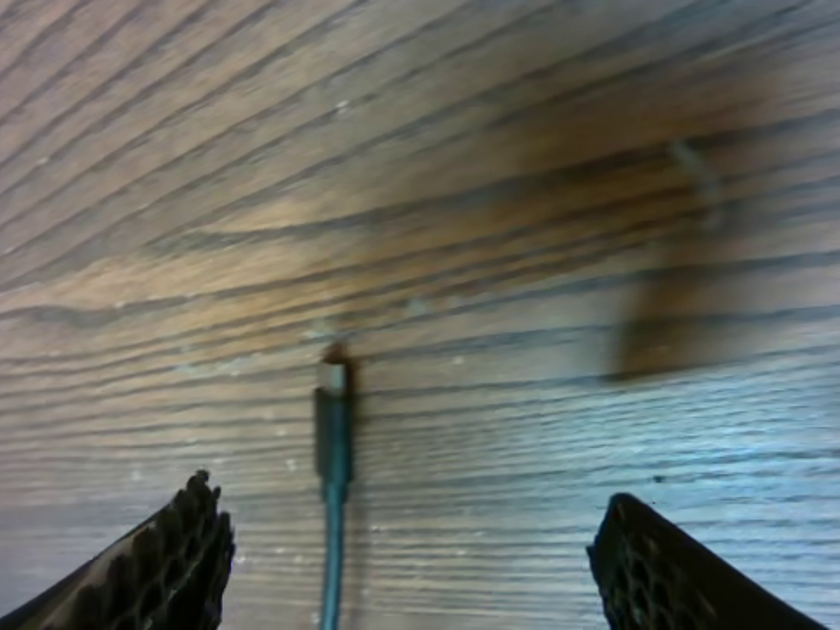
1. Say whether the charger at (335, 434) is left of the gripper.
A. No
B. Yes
B
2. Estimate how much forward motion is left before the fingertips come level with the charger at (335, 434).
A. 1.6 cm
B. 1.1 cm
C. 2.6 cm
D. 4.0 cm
D
